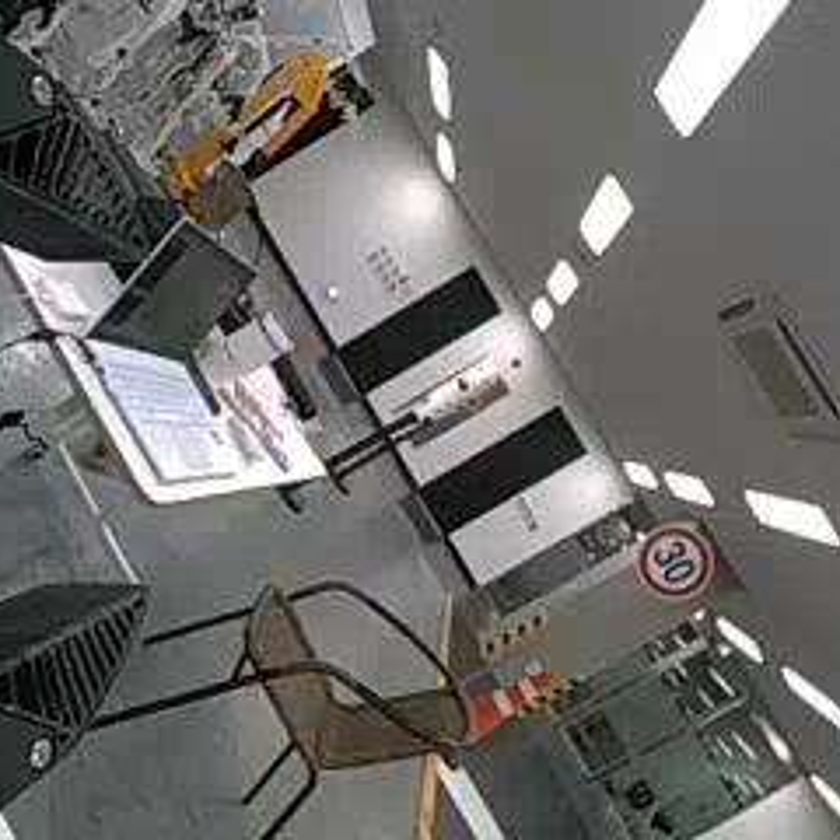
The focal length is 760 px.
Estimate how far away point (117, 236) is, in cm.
17.3
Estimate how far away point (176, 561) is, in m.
2.733
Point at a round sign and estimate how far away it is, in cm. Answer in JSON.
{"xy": [677, 554], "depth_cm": 459.1}
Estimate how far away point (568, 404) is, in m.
9.464
